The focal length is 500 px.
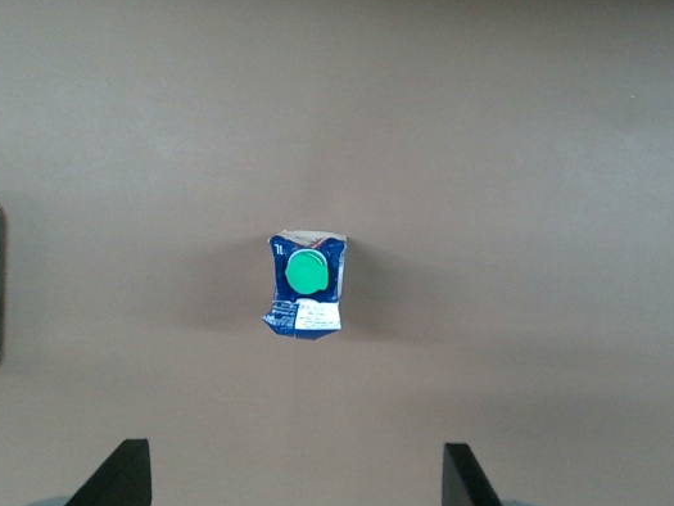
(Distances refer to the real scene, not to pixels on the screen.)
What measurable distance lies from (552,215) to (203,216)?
1.320ft

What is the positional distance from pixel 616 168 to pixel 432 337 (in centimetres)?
28.5

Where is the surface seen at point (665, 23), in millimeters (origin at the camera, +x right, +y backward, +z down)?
(363, -558, -253)

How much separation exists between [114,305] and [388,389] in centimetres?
34.0

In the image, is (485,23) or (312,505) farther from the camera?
(312,505)

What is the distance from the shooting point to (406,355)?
58.6 cm

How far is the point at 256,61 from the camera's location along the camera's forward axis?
1.848 feet

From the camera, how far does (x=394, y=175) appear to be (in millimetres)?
571

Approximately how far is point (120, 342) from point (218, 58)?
34.9 cm

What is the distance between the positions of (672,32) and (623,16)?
0.189 ft

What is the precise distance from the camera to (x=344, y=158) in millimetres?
570

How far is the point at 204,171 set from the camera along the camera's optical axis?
572 mm

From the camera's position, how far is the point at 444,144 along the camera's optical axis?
0.568 meters

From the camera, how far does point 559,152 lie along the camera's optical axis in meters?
0.568

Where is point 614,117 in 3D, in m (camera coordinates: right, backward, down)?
(0.313, -0.565, -0.153)

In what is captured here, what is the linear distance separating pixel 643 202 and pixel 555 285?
0.138m

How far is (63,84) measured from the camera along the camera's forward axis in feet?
1.858

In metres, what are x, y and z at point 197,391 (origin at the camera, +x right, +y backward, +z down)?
(-0.169, -0.591, 0.167)

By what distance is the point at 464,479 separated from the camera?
0.122 metres
